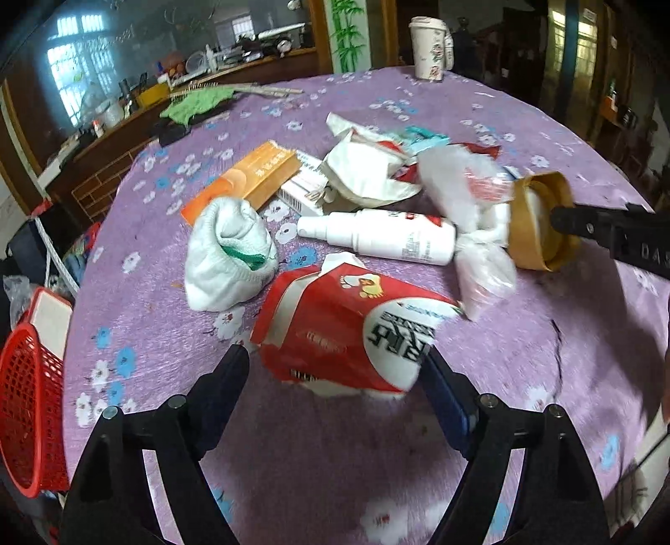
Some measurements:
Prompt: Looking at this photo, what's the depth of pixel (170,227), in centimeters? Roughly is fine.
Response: 22

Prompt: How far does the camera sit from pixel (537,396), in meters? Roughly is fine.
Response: 0.10

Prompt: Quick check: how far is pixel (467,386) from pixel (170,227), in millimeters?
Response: 269

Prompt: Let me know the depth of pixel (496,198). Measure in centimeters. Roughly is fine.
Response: 11

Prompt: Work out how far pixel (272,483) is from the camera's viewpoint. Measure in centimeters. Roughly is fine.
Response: 10

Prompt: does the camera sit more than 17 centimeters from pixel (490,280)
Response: no

